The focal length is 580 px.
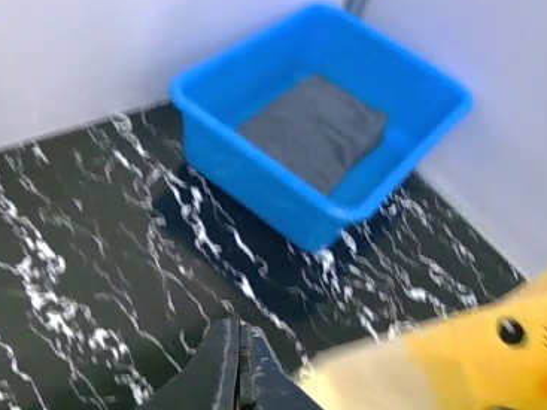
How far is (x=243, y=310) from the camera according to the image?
2.308 ft

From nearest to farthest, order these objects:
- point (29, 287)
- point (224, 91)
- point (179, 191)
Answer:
1. point (29, 287)
2. point (179, 191)
3. point (224, 91)

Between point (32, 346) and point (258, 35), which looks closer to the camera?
point (32, 346)

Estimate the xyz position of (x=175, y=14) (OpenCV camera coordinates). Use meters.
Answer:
(-0.135, -0.259, 0.814)

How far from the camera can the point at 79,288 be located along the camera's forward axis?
66.6 centimetres

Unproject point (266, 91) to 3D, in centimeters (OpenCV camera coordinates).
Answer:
(-1.3, -18.3, 97.2)

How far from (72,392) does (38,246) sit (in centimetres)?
19.4

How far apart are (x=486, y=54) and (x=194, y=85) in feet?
1.447

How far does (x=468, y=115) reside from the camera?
0.947 m

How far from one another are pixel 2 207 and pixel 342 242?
1.480 feet

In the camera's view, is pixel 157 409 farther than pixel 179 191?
No

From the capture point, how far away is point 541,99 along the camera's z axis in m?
0.855

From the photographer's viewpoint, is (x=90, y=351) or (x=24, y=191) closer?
(x=90, y=351)

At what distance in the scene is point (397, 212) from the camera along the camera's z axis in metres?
0.890

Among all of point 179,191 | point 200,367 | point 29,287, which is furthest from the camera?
point 179,191

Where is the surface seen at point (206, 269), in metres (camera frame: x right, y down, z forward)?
(-0.085, 0.082, 0.732)

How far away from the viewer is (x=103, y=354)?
2.037 feet

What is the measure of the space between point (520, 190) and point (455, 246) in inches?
5.85

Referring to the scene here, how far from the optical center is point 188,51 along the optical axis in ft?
2.897

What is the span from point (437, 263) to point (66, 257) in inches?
20.08

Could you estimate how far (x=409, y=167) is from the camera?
77.0 cm

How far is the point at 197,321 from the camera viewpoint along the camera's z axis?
67.7 centimetres

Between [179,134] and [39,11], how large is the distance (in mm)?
267
